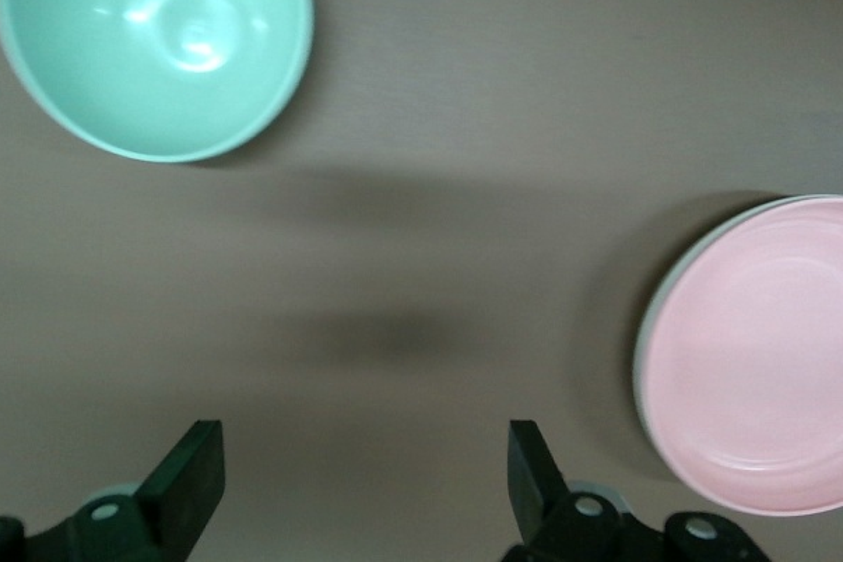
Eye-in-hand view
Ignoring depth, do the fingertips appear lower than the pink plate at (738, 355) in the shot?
Yes
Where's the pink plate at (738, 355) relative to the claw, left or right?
Right
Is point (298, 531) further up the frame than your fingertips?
No
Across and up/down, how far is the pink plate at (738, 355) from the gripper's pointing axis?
8.7 inches to the right, 1.2 inches down
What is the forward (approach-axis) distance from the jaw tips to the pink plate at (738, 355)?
6.7 inches
